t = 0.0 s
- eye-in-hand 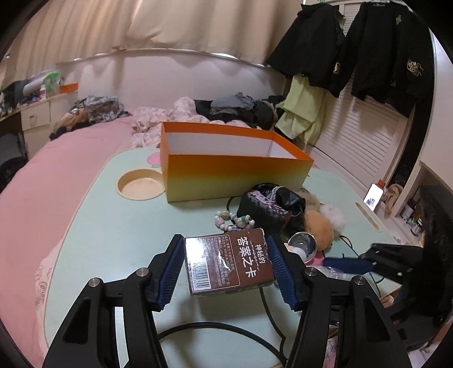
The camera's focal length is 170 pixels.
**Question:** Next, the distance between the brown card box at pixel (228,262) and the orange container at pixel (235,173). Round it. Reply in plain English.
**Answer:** The estimated distance from the orange container at pixel (235,173) to the brown card box at pixel (228,262) is 0.14 meters.

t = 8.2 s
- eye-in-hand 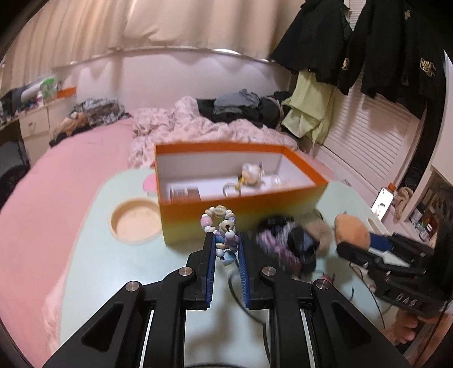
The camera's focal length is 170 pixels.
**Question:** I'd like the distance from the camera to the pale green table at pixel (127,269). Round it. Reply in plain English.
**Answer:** The picture puts the pale green table at pixel (127,269) at a depth of 0.16 meters.

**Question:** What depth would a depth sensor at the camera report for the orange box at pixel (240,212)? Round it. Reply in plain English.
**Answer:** Relative to the camera, the orange box at pixel (240,212) sits at a depth of 0.19 meters.

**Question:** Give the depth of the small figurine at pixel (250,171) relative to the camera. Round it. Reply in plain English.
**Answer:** From where the picture was taken, the small figurine at pixel (250,171) is about 0.29 meters away.

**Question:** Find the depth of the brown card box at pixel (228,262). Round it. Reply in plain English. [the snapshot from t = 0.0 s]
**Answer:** Seen from the camera, the brown card box at pixel (228,262) lies at a depth of 0.10 meters.

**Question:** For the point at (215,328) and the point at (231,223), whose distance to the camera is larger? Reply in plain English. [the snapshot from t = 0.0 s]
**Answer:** Of the two, the point at (215,328) and the point at (231,223), the farther is the point at (231,223).

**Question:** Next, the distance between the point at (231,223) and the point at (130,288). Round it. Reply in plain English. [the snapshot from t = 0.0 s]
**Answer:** Taking depth into account, the point at (231,223) and the point at (130,288) are 0.16 meters apart.

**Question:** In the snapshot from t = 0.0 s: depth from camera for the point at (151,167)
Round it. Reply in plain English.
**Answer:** The camera sees the point at (151,167) at a depth of 0.27 meters.

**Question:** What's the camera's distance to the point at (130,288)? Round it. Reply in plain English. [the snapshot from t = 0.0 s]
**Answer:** By my estimate, the point at (130,288) is 0.06 meters from the camera.

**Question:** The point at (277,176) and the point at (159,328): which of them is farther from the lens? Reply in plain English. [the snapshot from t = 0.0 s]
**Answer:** Of the pair the point at (277,176) and the point at (159,328), the one farther out is the point at (277,176).

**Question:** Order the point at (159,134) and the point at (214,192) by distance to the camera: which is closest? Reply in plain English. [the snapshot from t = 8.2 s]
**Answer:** When the point at (159,134) and the point at (214,192) are compared by distance to the camera, the closer is the point at (214,192).

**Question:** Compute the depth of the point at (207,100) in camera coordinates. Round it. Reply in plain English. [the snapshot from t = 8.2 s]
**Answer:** Seen from the camera, the point at (207,100) lies at a depth of 1.00 meters.

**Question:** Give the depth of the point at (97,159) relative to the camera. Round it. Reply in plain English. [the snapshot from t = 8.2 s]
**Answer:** Along the camera's viewing axis, the point at (97,159) is 0.65 meters out.

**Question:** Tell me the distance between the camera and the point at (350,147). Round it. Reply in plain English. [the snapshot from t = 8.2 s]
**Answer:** Along the camera's viewing axis, the point at (350,147) is 0.81 meters out.

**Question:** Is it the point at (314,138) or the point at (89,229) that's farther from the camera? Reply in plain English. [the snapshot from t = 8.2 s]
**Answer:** Comparing the point at (89,229) and the point at (314,138), the more distant object is the point at (314,138).

